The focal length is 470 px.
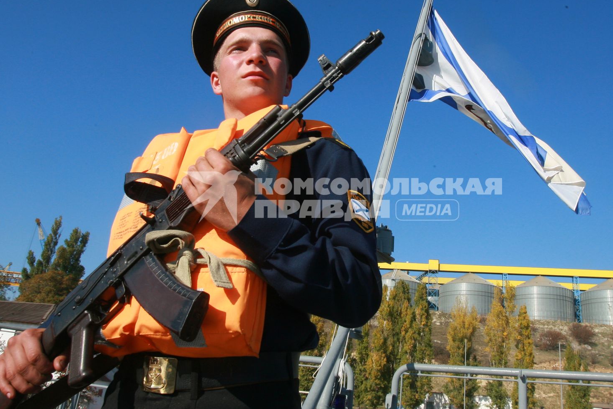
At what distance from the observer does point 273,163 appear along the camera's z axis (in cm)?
157

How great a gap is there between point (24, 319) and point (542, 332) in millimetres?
49348

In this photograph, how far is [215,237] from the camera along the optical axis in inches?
56.7

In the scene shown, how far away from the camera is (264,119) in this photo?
4.95 feet

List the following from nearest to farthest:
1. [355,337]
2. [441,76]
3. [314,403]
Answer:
1. [314,403]
2. [355,337]
3. [441,76]

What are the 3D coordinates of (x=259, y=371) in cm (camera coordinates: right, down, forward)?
(-13, 48, 136)

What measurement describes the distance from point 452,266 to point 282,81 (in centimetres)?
6379

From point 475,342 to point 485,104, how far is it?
4967cm

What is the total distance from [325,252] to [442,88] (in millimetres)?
4775

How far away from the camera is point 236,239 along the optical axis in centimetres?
134

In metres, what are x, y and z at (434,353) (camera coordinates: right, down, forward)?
(13.01, 15.07, 46.67)

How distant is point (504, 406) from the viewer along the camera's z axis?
31828 mm

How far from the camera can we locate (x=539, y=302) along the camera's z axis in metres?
53.8

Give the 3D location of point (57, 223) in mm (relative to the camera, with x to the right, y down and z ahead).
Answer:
(-26238, 1940, 51526)

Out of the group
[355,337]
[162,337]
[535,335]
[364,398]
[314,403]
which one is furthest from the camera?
[535,335]

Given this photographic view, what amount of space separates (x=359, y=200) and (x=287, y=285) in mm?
393

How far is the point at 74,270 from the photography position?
48.3 metres

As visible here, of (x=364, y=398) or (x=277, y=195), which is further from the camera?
(x=364, y=398)

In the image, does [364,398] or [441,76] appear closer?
[441,76]

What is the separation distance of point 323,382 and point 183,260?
1.83 meters

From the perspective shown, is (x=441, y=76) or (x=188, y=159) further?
(x=441, y=76)

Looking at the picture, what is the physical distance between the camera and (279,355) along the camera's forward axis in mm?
1418

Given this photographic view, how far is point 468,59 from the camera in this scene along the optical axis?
5612 millimetres
